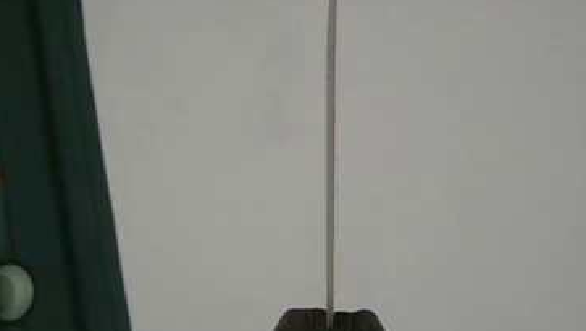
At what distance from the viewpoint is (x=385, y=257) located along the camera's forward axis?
47.9 cm

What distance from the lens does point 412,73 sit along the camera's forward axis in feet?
1.540

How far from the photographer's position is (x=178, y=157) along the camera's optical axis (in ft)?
1.833

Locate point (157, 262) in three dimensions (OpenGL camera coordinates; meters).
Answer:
(-0.106, -0.075, -0.567)

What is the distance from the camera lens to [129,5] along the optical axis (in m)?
0.585

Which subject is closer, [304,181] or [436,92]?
[436,92]

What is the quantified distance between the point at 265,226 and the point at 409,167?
11.9cm

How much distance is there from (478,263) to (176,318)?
240 millimetres

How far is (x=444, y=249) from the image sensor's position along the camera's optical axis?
0.459 metres

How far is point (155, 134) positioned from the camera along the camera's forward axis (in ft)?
1.868

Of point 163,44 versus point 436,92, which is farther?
point 163,44

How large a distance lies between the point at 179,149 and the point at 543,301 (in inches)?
11.41

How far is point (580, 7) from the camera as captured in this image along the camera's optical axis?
416mm

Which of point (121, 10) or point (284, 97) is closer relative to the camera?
point (284, 97)

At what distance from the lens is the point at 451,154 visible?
1.500 ft

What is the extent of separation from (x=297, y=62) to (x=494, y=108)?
148 mm

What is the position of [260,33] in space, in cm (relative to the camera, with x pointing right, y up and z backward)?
(-2.4, 10.1, -52.5)

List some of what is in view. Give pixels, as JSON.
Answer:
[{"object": "card", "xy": [331, 113]}]
